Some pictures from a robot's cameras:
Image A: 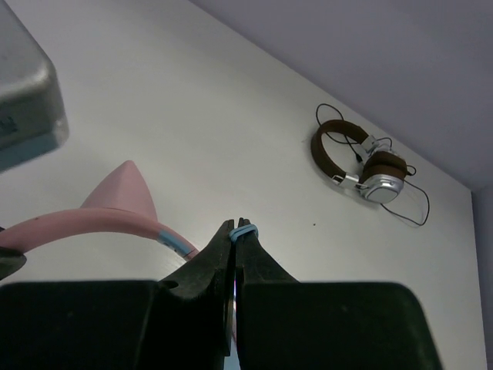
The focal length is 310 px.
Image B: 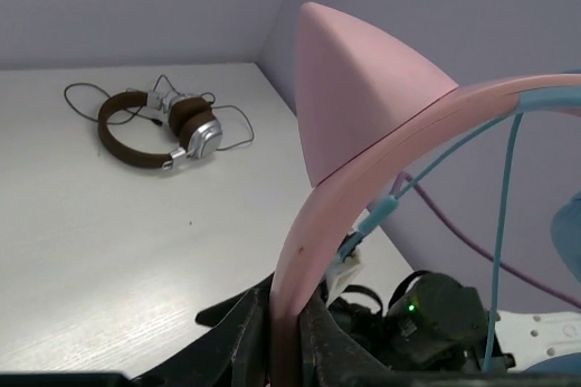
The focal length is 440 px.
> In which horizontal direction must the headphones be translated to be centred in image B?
Right
